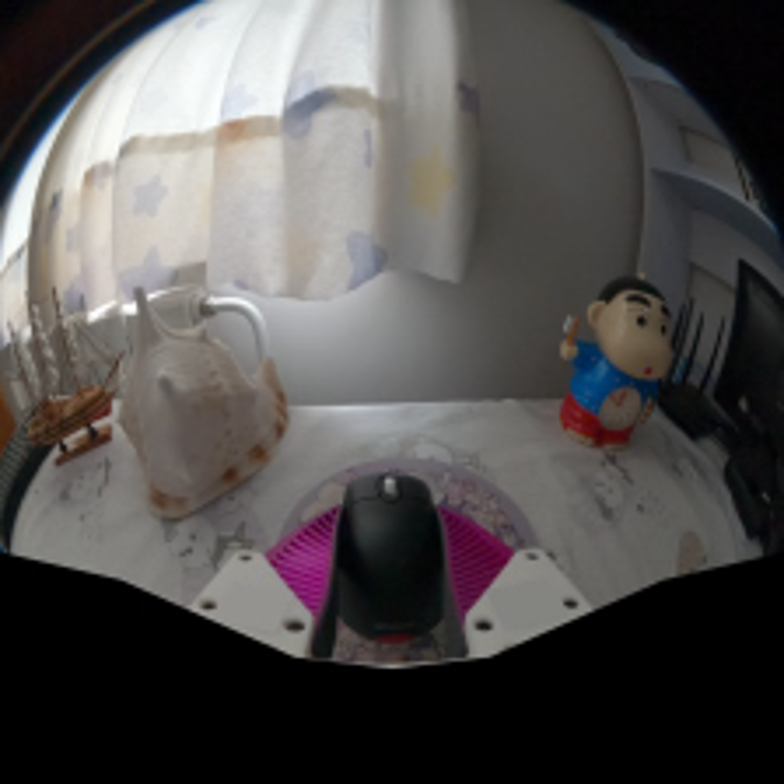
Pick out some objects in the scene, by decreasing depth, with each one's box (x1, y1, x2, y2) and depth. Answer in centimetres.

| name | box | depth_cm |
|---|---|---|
| cartoon boy figurine | [560, 276, 672, 448] | 29.6 |
| round floral mat | [280, 458, 539, 665] | 28.3 |
| large conch seashell | [119, 290, 287, 518] | 21.2 |

